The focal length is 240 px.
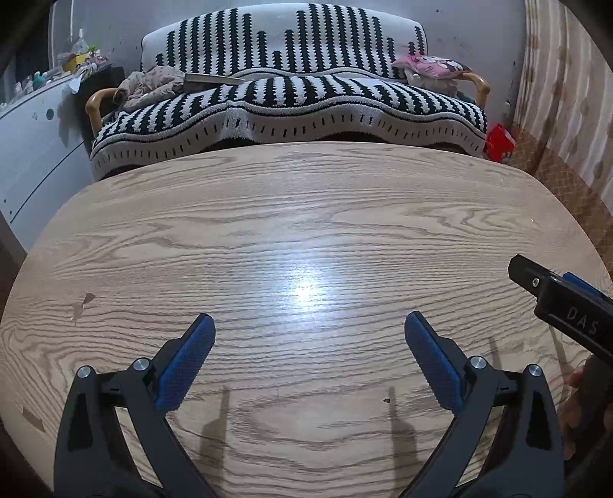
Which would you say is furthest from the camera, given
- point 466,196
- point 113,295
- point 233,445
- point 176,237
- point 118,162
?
point 118,162

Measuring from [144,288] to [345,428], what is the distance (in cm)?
19.7

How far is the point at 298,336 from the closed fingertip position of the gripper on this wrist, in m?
0.035

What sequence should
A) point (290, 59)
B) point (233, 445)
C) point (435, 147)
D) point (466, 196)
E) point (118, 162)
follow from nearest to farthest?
1. point (233, 445)
2. point (466, 196)
3. point (118, 162)
4. point (435, 147)
5. point (290, 59)

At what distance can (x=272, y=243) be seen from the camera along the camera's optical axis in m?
0.213

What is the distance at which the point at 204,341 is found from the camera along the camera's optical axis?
0.098m

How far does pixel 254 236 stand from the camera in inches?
8.61

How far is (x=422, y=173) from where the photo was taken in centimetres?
30.9

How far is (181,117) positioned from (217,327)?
712mm

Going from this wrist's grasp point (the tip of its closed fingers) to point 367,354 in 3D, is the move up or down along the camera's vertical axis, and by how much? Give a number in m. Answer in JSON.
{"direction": "down", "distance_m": 0.036}

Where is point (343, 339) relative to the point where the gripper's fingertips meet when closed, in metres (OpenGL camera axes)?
(0.025, -0.027, -0.021)

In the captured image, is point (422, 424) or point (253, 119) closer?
point (422, 424)

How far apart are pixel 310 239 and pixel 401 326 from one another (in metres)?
0.110

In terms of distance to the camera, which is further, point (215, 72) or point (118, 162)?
point (215, 72)

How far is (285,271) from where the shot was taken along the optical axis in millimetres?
191

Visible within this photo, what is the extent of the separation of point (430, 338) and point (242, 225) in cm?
19.5

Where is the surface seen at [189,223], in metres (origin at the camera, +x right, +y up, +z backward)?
(-0.127, 0.027, -0.231)

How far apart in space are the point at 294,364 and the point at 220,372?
5.1cm

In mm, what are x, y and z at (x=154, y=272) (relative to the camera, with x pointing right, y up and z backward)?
(-144, -22, -187)

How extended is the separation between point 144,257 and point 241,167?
0.180 m

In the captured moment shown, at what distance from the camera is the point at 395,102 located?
64.1 cm

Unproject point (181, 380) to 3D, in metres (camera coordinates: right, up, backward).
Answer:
(-0.048, -0.050, -0.070)

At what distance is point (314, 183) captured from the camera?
27.8 centimetres

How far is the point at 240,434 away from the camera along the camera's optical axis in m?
0.106

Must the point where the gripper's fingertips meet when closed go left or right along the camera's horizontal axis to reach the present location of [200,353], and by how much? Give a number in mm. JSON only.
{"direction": "left", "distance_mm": 48}

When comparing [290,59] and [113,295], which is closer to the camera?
[113,295]

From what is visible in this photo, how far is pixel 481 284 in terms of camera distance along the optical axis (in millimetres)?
179
